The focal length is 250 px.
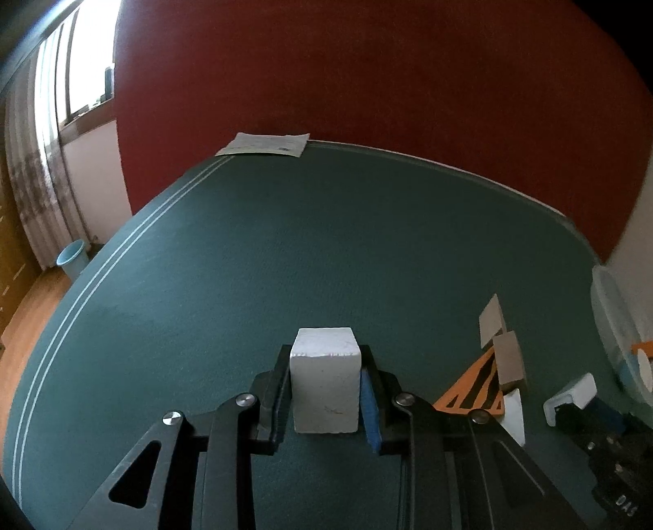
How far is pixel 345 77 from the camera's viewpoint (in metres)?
0.35

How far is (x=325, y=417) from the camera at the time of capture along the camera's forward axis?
0.10 metres

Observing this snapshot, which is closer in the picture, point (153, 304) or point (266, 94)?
point (153, 304)

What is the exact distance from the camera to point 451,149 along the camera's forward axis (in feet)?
1.34

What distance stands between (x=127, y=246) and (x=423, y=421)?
0.864 feet

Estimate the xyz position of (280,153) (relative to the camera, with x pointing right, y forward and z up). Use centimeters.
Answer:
(-7.2, 33.8, 19.4)

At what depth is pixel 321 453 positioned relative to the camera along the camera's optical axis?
3.75 inches

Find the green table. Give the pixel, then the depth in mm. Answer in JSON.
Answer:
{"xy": [285, 244], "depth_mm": 198}

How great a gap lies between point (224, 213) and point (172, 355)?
152 millimetres

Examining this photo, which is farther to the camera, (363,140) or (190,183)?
(363,140)

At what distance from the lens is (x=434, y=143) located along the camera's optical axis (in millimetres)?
407

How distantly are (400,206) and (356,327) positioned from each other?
168 mm

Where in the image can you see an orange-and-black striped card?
(473, 387)

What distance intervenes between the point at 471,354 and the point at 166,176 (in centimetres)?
69.2

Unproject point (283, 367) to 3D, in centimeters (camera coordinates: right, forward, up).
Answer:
(-1.9, 9.9, -3.6)

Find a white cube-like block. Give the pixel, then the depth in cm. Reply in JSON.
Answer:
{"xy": [327, 383], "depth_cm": 10.0}

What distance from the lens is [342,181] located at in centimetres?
29.0

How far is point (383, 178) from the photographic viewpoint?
307mm

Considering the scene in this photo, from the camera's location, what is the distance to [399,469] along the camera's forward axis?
90 mm

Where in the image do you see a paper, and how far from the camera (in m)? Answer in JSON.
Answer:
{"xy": [265, 145], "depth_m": 0.358}

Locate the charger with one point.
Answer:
(571, 393)

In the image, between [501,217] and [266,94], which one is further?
[266,94]
